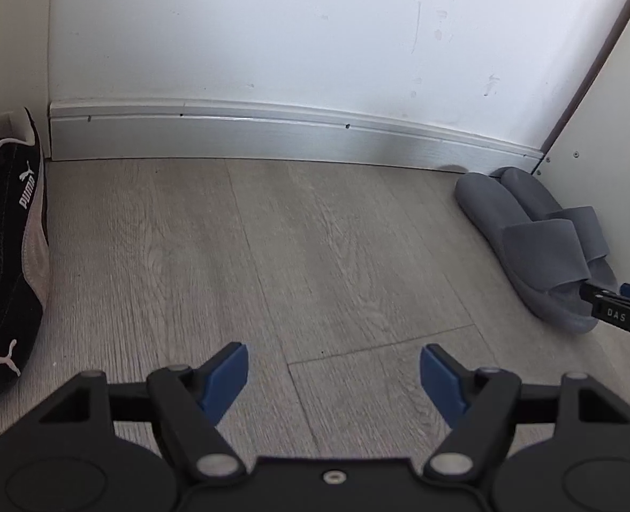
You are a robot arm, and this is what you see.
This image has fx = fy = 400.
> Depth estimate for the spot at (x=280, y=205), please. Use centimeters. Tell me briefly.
Seen from the camera, the spot at (x=280, y=205) lies at a depth of 40.0 cm.
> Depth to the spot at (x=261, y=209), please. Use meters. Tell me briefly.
In camera coordinates, the spot at (x=261, y=209) has a depth of 0.388 m.
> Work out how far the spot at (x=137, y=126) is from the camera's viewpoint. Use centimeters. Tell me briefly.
The estimated depth of the spot at (x=137, y=126) from the camera is 35.6 cm.
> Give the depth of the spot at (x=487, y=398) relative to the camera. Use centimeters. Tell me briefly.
From the viewpoint of this photo, the spot at (x=487, y=398) is 7.9 cm away.
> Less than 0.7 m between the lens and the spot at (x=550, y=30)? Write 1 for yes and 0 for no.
1
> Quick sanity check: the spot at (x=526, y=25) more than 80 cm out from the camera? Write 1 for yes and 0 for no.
0
